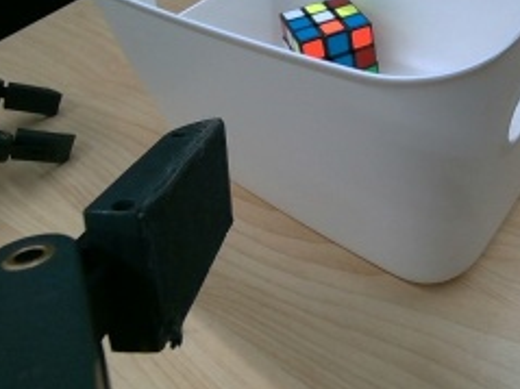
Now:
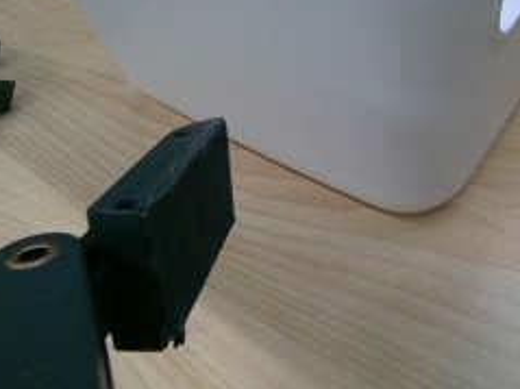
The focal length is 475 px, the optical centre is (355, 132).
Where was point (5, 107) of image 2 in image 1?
[65, 157]
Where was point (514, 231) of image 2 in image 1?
[519, 305]
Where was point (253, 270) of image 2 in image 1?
[285, 328]
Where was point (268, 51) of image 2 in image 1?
[311, 148]
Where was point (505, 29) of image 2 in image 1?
[513, 138]
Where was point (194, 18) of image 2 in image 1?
[249, 113]
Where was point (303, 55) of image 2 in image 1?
[341, 157]
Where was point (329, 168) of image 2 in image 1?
[356, 240]
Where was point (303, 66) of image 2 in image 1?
[340, 164]
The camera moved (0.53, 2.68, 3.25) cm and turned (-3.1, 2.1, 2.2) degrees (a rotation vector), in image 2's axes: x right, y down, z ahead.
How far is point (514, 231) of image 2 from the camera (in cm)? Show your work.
Same point in image 1: (519, 305)
Lens distortion: small
Corrected for the turn = (519, 305) rotated by (3.1, -2.1, -2.2) degrees = (503, 269)
Parallax in y = 269 - 231 = 38 px
Pixels from centre = 269 - 132 = 137 px
Depth = (focal length × move down - pixels from centre × move ahead) / parallax = (475 × 2.68 - 137 × 3.25) / 38 = (1273 - 445.25) / 38 = 827.75 / 38 = 21.8 cm
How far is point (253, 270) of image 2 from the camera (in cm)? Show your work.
Same point in image 1: (285, 328)
Lens distortion: small
Corrected for the turn = (285, 328) rotated by (3.1, -2.1, -2.2) degrees = (276, 302)
Parallax in y = 302 - 270 = 32 px
Pixels from centre = 302 - 132 = 170 px
Depth = (focal length × move down - pixels from centre × move ahead) / parallax = (475 × 2.68 - 170 × 3.25) / 32 = (1273 - 552.5) / 32 = 720.5 / 32 = 22.5 cm
